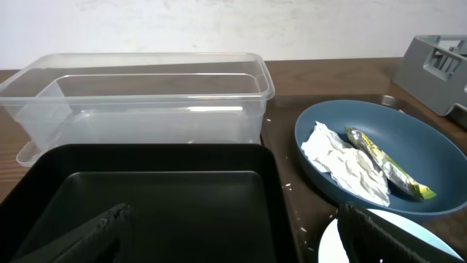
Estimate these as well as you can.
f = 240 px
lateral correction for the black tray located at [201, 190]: Left.
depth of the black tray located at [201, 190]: 28.5 cm.
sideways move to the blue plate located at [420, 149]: 25.5 cm right.
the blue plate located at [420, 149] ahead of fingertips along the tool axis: 21.0 cm.
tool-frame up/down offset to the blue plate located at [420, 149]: 9.2 cm down.
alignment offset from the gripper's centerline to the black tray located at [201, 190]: 4.0 cm left, then 11.7 cm down.
